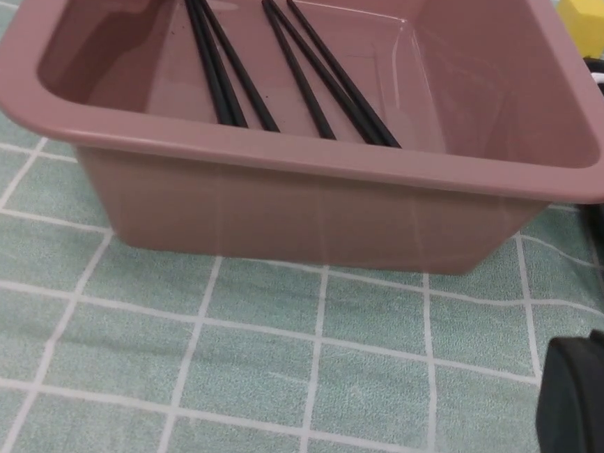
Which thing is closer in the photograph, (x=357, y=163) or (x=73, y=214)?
(x=357, y=163)

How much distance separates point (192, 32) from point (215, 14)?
2.8 centimetres

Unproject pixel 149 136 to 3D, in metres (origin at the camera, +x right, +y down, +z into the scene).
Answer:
(-0.046, -0.027, 0.193)

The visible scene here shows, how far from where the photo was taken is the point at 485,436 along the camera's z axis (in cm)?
24.0

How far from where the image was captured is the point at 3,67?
0.678 feet

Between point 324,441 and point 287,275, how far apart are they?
0.077 m

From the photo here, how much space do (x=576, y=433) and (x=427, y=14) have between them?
398 mm

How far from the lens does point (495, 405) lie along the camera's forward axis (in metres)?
0.250

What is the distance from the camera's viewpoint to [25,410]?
0.221 m

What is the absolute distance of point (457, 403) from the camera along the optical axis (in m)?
0.249

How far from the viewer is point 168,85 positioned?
0.361 meters

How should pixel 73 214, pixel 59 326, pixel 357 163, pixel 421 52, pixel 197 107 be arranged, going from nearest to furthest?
pixel 357 163
pixel 59 326
pixel 73 214
pixel 197 107
pixel 421 52

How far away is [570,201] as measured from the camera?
0.216 metres

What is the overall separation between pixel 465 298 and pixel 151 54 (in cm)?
21.9

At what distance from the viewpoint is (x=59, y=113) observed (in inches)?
7.64

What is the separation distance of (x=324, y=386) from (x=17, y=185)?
0.537 feet

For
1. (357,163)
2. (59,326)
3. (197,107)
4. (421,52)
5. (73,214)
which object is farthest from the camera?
(421,52)

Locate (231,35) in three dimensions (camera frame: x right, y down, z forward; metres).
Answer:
(-0.045, -0.122, 0.408)

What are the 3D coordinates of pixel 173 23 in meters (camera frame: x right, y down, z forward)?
(-0.081, -0.128, 0.406)

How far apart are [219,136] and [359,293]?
0.368 ft

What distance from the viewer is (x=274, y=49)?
1.331ft

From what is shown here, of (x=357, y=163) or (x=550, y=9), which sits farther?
(x=550, y=9)

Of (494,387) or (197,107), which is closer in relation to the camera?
(494,387)
